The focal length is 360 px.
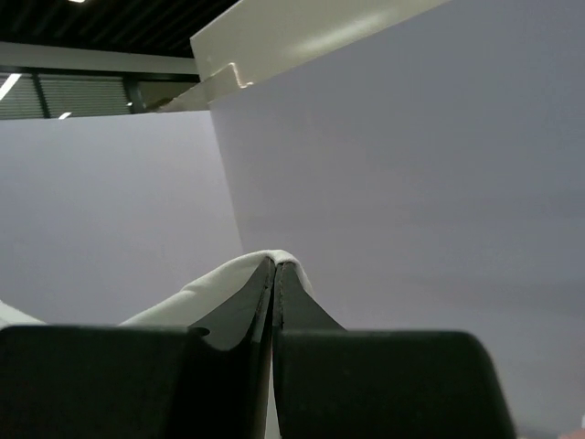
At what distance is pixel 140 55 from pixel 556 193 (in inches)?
218.67

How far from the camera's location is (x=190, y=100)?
1.293 meters

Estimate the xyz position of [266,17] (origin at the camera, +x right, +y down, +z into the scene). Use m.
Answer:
(-0.074, -0.581, 0.997)

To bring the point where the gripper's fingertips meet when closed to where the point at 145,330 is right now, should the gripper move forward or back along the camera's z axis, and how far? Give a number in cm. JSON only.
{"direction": "back", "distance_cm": 11.5}

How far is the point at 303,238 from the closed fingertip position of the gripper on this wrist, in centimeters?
94.0

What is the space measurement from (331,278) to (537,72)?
688mm

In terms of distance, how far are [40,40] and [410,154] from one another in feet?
16.636

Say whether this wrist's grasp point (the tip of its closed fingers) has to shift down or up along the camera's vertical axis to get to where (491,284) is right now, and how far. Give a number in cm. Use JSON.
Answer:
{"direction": "down", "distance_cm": 11.5}

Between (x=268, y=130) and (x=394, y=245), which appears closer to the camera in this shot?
(x=394, y=245)

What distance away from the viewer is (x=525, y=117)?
0.660 m

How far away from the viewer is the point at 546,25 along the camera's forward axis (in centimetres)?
60.5

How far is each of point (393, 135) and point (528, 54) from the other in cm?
28.9

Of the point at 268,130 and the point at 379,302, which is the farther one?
the point at 268,130

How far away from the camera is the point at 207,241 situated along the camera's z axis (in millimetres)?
1177

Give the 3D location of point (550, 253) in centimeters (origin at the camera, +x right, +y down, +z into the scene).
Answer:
(50.7, 5.6, 69.6)

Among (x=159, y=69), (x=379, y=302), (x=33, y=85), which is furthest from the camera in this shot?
(x=159, y=69)

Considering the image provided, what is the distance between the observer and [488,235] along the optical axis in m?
0.758

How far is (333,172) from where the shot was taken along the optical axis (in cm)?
95.9

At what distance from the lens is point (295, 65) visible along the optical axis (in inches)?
38.53

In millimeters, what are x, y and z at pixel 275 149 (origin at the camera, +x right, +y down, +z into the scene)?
(-51, -225, 1067)

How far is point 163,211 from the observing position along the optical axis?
1.079 metres

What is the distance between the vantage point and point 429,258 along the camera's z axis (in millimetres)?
855

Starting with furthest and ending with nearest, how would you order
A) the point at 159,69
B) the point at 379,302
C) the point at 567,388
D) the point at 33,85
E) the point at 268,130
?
the point at 159,69 → the point at 33,85 → the point at 268,130 → the point at 379,302 → the point at 567,388

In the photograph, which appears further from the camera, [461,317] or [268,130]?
[268,130]

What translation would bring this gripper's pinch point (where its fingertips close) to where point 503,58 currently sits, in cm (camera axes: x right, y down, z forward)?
(39.6, -32.6, 50.7)

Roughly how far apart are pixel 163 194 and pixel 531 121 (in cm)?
94.4

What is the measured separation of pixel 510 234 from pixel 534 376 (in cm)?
32.7
